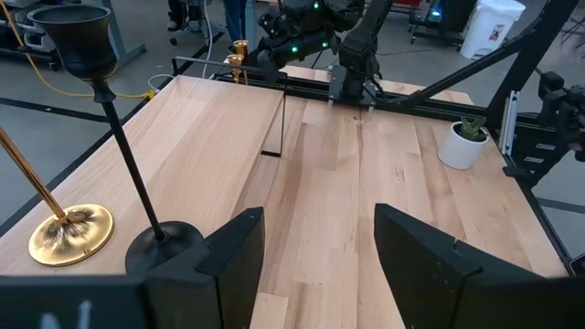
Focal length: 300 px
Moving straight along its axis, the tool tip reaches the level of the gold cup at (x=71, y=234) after 5.2 inches.
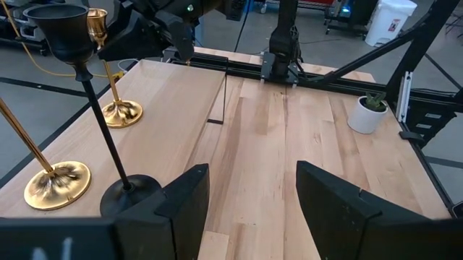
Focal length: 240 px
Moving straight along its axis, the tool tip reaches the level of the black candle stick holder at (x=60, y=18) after 2.2 inches.
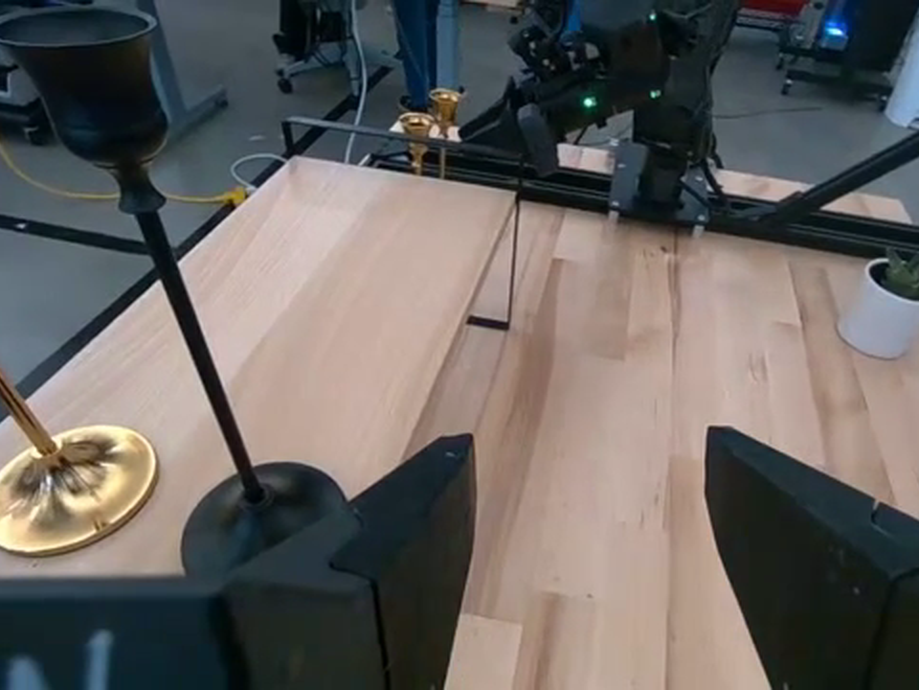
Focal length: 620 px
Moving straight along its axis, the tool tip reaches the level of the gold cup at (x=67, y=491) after 5.2 inches.
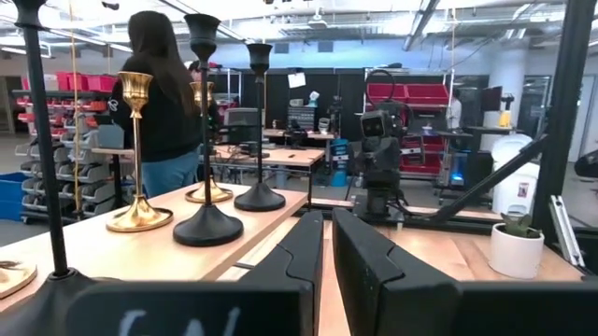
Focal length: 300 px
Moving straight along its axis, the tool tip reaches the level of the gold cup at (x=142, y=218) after 7.3 inches.
